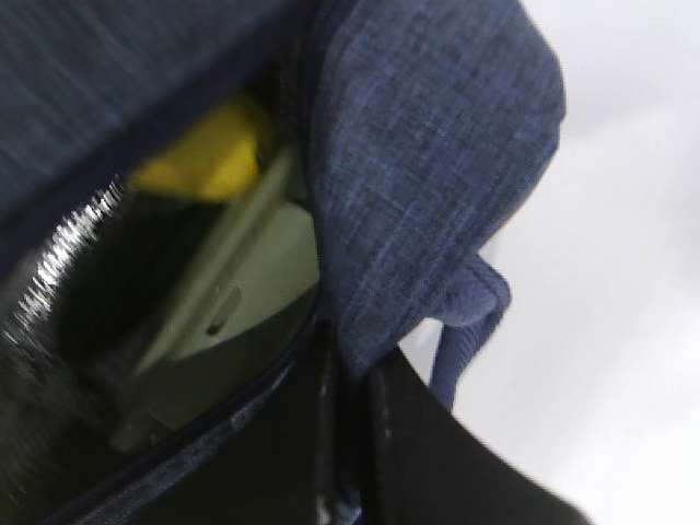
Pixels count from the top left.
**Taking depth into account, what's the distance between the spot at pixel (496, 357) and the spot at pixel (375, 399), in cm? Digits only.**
18.1

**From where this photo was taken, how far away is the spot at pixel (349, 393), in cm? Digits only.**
9.8

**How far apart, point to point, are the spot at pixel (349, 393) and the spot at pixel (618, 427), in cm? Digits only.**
18.7

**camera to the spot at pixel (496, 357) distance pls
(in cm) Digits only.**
25.2

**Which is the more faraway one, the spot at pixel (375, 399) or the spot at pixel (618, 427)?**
spot at pixel (618, 427)

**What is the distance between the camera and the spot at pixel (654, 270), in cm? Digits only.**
24.2

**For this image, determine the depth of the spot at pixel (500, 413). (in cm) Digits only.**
24.6

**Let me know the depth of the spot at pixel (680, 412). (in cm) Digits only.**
23.0

